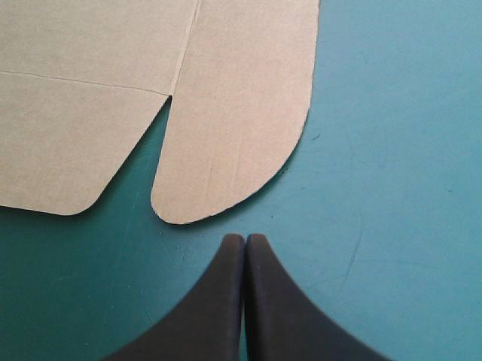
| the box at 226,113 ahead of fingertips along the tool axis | 15.4 cm |
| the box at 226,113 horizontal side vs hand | left |
